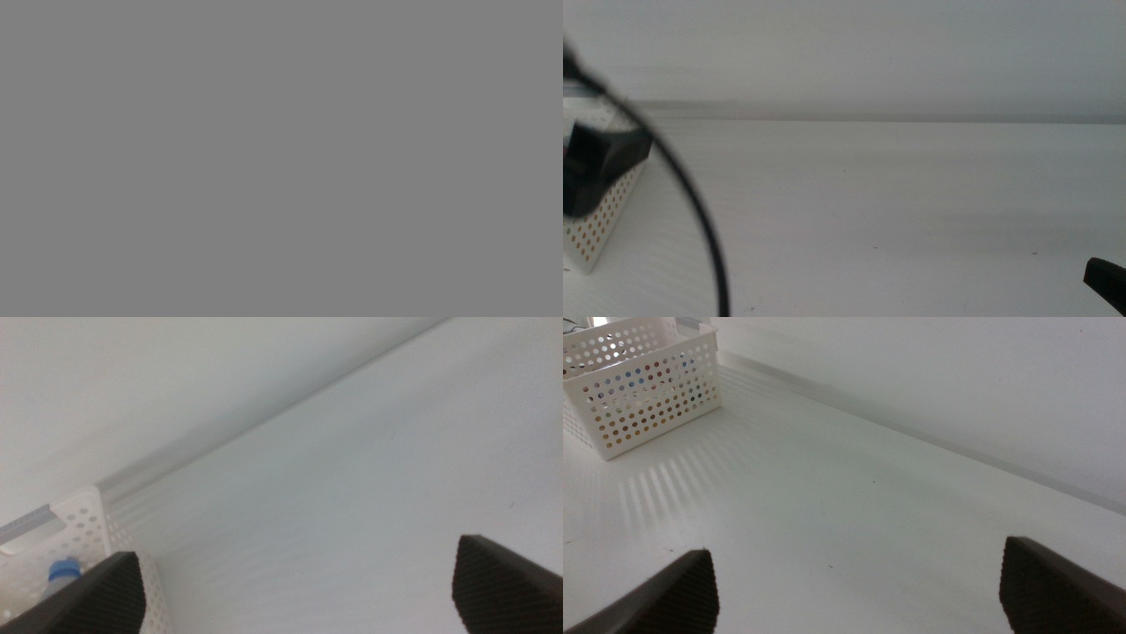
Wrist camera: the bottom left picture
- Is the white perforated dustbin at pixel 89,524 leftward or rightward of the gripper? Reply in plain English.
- I'm going with left.
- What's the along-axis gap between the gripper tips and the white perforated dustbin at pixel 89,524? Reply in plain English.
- About 12.2 inches.
